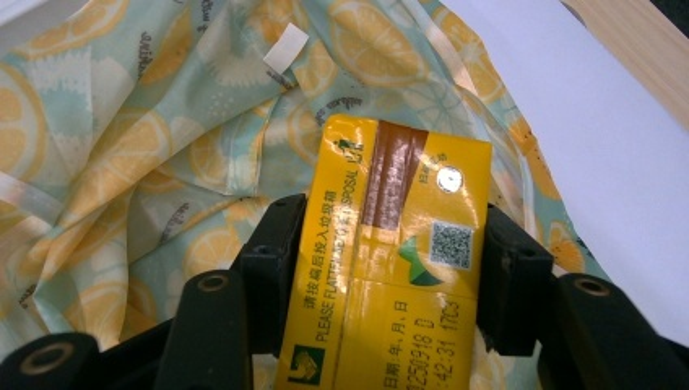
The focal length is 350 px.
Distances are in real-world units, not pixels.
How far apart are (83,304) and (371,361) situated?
0.352 feet

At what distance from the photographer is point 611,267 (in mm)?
203

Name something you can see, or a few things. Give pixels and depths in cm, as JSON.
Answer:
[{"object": "yellow drink carton", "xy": [390, 268], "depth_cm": 8.0}]

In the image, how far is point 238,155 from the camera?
0.519ft

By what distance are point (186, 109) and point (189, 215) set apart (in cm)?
5.2

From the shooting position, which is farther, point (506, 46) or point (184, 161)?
point (506, 46)

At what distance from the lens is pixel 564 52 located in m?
0.227

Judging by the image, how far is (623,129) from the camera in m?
0.222

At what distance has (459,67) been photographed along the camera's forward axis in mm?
172

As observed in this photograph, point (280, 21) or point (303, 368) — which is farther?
point (280, 21)

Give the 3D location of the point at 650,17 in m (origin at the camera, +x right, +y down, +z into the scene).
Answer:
(0.238, -0.138, 0.273)

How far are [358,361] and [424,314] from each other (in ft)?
0.058

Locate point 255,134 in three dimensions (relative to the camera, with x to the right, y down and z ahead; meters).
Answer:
(-0.040, -0.027, 0.159)

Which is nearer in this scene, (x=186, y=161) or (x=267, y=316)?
(x=267, y=316)

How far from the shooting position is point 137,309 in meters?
0.157

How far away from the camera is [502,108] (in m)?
0.174

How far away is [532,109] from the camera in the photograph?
0.215 metres

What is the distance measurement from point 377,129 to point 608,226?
19.3 centimetres
